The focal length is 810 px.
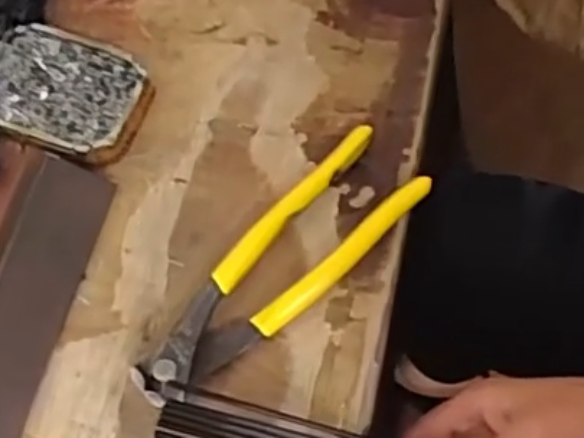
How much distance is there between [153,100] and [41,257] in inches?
4.05

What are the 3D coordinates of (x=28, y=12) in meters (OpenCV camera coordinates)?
(-0.146, -0.115, 0.455)

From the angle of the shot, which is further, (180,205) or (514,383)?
(180,205)

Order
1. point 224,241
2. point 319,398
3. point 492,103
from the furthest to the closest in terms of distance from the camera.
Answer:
point 492,103, point 224,241, point 319,398

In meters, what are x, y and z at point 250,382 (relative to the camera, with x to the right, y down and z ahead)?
(-0.020, 0.077, 0.384)

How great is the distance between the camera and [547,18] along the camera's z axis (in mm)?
629

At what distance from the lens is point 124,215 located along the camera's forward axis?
423 millimetres

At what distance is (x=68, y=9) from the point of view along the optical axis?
1.550ft

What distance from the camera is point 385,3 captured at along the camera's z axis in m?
0.439

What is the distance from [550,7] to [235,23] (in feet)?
0.976

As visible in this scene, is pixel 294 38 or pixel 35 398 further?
pixel 294 38

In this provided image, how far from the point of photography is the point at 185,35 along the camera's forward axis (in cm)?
45.5

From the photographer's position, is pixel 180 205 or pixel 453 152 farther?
pixel 453 152

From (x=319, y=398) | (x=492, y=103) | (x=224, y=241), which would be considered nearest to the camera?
(x=319, y=398)

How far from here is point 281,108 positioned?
1.412ft

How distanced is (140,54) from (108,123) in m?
0.052

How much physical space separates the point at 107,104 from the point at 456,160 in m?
0.570

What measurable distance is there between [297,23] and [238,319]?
6.57 inches

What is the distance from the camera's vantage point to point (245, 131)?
1.412 ft

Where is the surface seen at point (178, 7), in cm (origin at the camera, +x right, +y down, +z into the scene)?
(-6.4, -12.0, 46.1)

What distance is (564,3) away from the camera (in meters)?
0.617

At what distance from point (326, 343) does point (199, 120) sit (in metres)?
0.139

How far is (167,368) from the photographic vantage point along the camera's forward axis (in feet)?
1.247
